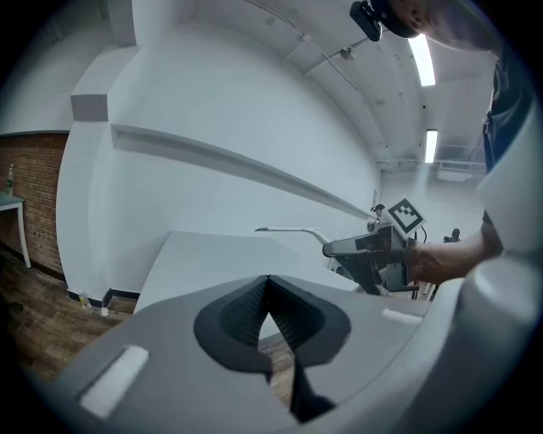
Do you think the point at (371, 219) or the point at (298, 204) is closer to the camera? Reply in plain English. Between the point at (371, 219) and the point at (298, 204), the one closer to the camera is the point at (298, 204).
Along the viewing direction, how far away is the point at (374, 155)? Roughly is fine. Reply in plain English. The depth at the point at (374, 155) is 9 feet.
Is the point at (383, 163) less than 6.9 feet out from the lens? No
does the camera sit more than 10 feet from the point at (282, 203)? No
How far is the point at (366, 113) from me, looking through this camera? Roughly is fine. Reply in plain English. Seen from the camera, the point at (366, 113) lies at a depth of 6 feet.
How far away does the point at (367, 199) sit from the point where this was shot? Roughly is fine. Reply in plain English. Relative to the camera, the point at (367, 199) sits at a depth of 9 feet.
